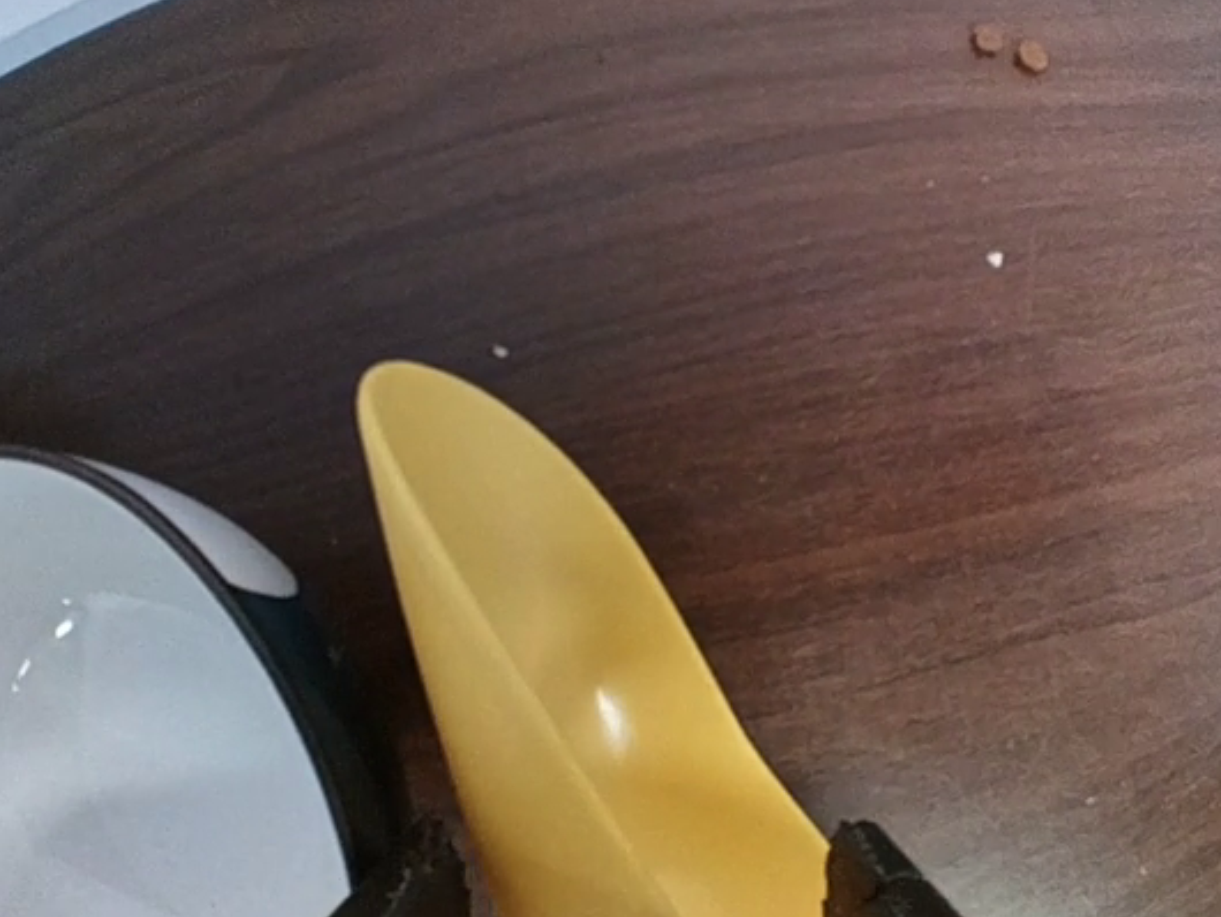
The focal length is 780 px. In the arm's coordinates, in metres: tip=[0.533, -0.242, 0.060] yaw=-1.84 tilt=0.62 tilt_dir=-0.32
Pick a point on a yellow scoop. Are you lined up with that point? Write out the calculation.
Yellow scoop: pixel (641, 899)
Going straight down, the gripper lands at: (645, 864)
Offset right in the image ≈ -0.002 m
Offset up in the image ≈ 0.003 m
Image right, in the arm's axes = (cos(yaw), sin(yaw)) = (cos(-1.84), sin(-1.84)) = (-0.266, -0.964)
Image up, in the arm's axes = (-sin(yaw), cos(yaw)) = (0.964, -0.266)
Move = offset right × image right + offset up × image up = -0.002 × (-0.266, -0.964) + 0.003 × (0.964, -0.266) = (0.003, 0.001) m
New position = tip + move = (0.533, -0.242) + (0.003, 0.001) = (0.536, -0.241) m
Length of the move = √(0.003² + 0.001²) = 0.003 m
Lined up (within 0.02 m)? 0.003 < 0.02, so yes
